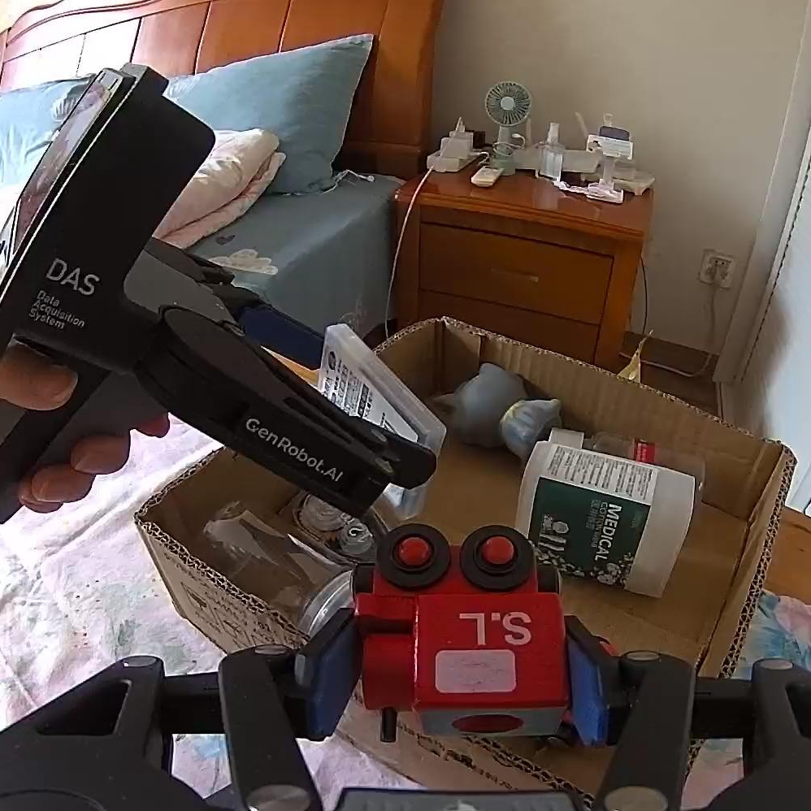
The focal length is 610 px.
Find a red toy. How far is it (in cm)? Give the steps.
Pixel: (463, 631)
Opposite edges: (461, 544), (461, 733)
Size in pixels = 733 - 544 = 189 px
True size ≈ 4.2 cm
Depth = focal length × true size / size in pixels = 610 × 4.2 / 189 = 13.6 cm
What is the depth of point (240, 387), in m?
0.154
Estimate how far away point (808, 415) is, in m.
0.864
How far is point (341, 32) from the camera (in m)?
1.044
